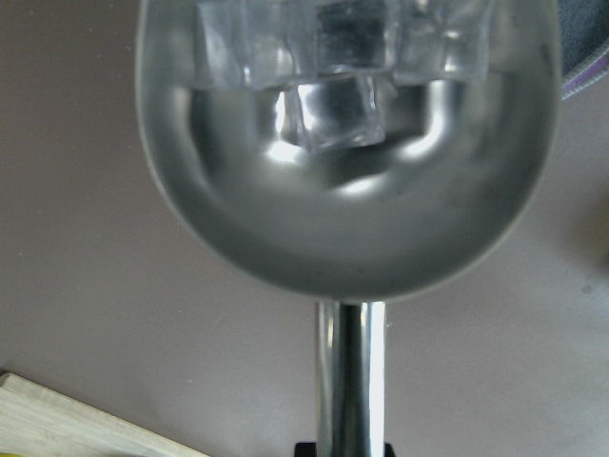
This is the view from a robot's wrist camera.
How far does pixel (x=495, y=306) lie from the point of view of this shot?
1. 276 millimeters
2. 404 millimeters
2
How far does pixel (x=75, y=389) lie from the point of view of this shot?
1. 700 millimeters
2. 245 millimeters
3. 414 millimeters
3
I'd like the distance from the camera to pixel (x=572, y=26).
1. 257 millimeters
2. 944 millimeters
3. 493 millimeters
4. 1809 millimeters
1
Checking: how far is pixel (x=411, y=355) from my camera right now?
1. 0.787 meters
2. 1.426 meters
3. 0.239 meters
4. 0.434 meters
4
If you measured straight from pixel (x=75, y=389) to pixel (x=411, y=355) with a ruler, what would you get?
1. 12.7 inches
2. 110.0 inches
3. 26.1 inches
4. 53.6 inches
1
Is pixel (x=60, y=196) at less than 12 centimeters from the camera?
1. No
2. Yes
1
